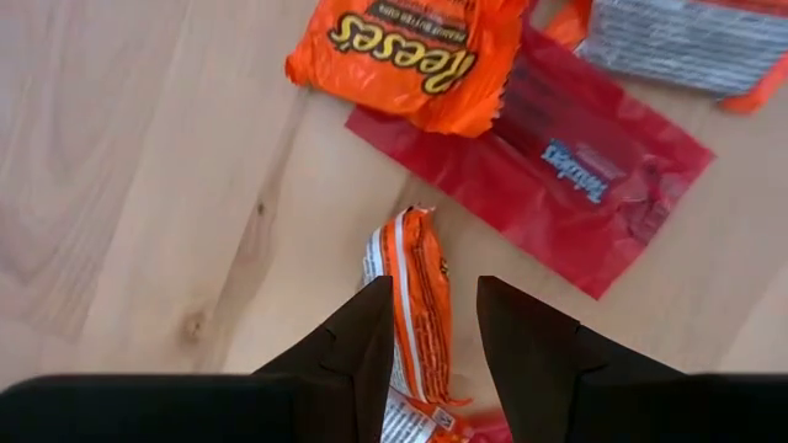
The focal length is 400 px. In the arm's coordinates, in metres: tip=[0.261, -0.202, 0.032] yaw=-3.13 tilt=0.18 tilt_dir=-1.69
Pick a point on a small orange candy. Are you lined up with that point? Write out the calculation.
Small orange candy: pixel (413, 266)
Spot straight below the gripper: (426, 269)
Gap right in the image: about -0.004 m
Gap up in the image: about 0.001 m
Image right, in the arm's axes = (cos(yaw), sin(yaw)) = (cos(-3.13), sin(-3.13)) = (-1.000, -0.012)
Image up, in the arm's axes = (-sin(yaw), cos(yaw)) = (0.012, -1.000)
Move = gap right * image right + gap up * image up = -0.004 * (-1.000, -0.012) + 0.001 * (0.012, -1.000) = (0.004, -0.001) m
Goal = tip + move = (0.261, -0.202) + (0.004, -0.001) = (0.265, -0.203) m
Distance to move = sqrt(0.004^2 + (-0.001)^2) = 0.004 m
Lined up (within 0.02 m)? 0.004 < 0.02, so yes
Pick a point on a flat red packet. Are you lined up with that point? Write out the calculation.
Flat red packet: pixel (568, 172)
Spot straight below the gripper: (426, 269)
Gap right in the image: about 0.048 m
Gap up in the image: about 0.031 m
Image right, in the arm's axes = (cos(yaw), sin(yaw)) = (cos(-3.13), sin(-3.13)) = (-1.000, -0.012)
Image up, in the arm's axes = (-sin(yaw), cos(yaw)) = (0.012, -1.000)
Move = gap right * image right + gap up * image up = 0.048 * (-1.000, -0.012) + 0.031 * (0.012, -1.000) = (-0.048, -0.032) m
Goal = tip + move = (0.261, -0.202) + (-0.048, -0.032) = (0.213, -0.234) m
Distance to move = sqrt((-0.048)^2 + (-0.032)^2) = 0.058 m
Lined up (within 0.02 m)? 0.058 >= 0.02, so no
